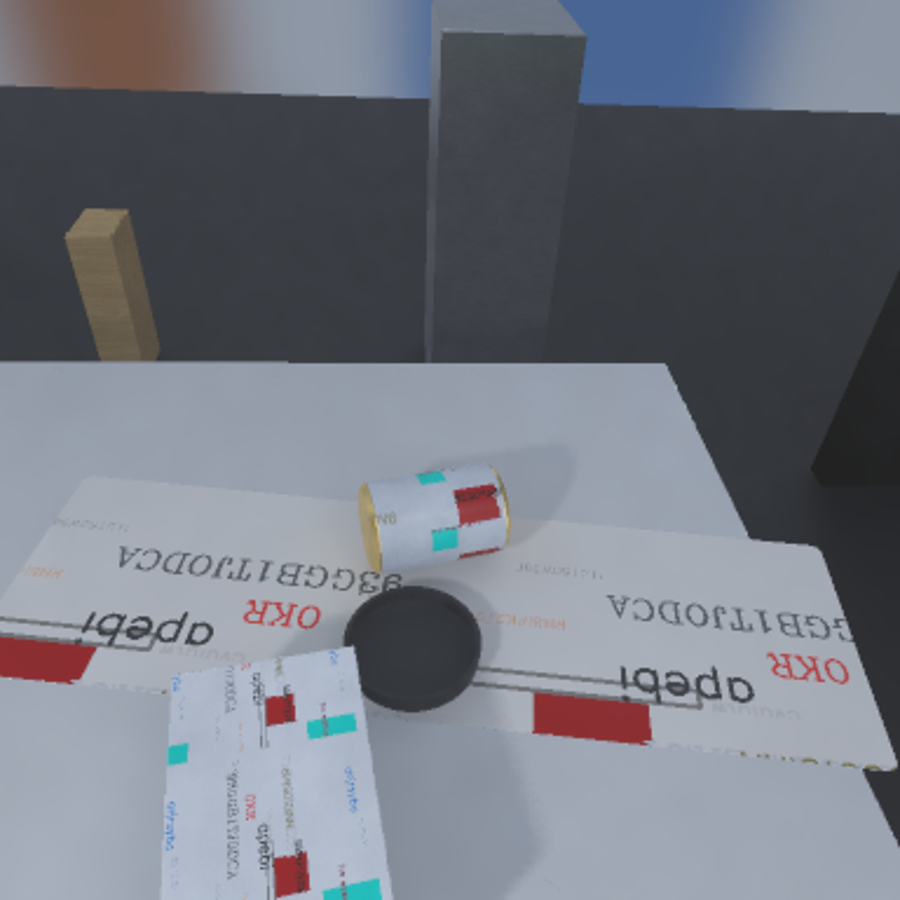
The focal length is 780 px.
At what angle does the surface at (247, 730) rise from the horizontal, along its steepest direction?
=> ~0 degrees
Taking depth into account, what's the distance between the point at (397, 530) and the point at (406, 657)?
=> ~93 mm
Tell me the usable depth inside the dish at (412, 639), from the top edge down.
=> ~12 mm
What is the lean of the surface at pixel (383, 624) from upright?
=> ~89 degrees
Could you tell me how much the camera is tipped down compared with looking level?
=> ~40 degrees
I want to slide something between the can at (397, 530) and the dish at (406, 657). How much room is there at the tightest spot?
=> ~14 mm
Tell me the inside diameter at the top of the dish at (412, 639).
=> ~94 mm
